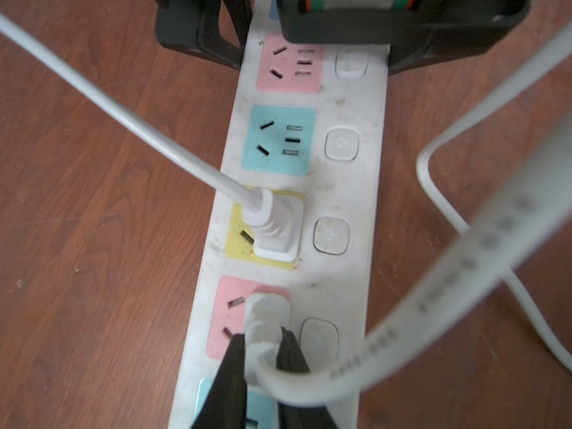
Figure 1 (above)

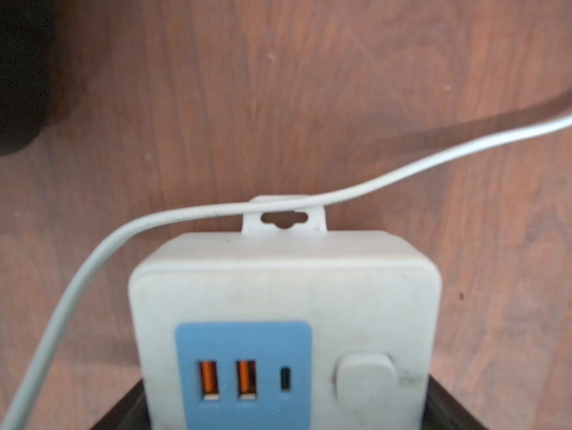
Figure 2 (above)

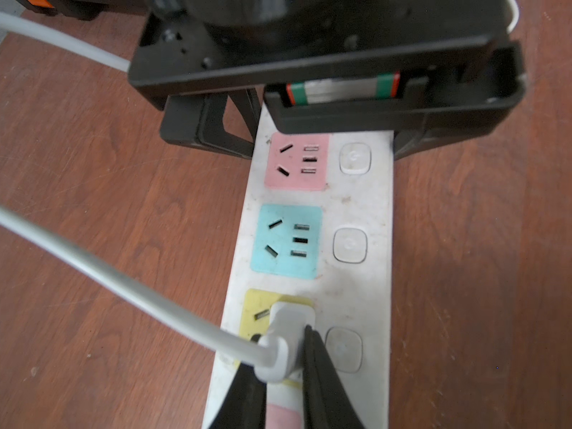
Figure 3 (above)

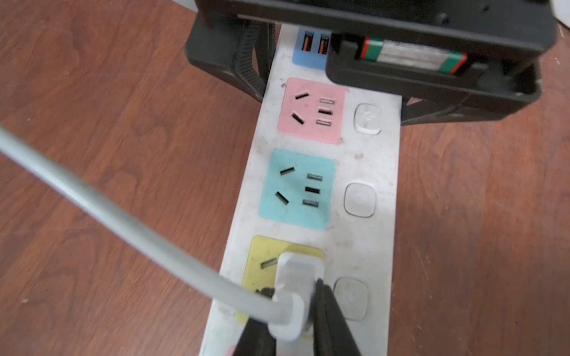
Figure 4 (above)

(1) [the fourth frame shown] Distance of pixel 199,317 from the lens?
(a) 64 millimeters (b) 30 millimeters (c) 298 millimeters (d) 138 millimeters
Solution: (d) 138 millimeters
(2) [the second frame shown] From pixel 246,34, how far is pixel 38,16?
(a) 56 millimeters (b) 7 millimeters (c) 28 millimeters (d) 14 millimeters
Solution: (a) 56 millimeters
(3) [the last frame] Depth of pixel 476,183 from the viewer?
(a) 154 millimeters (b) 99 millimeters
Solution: (a) 154 millimeters
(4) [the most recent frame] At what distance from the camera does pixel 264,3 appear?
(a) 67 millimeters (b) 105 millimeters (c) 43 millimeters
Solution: (a) 67 millimeters
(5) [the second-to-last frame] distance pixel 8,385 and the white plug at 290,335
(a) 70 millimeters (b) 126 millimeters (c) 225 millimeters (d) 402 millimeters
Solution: (c) 225 millimeters
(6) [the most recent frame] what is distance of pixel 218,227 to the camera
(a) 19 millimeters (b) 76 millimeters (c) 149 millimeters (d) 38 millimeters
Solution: (c) 149 millimeters
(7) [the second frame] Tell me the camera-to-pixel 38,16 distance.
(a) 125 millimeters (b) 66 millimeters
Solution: (b) 66 millimeters
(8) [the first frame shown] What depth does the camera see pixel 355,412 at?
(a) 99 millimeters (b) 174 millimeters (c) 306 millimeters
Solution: (a) 99 millimeters
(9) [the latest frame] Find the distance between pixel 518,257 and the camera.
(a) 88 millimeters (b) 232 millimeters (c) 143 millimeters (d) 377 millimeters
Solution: (c) 143 millimeters
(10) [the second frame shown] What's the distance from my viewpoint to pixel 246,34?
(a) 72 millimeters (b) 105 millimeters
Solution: (a) 72 millimeters
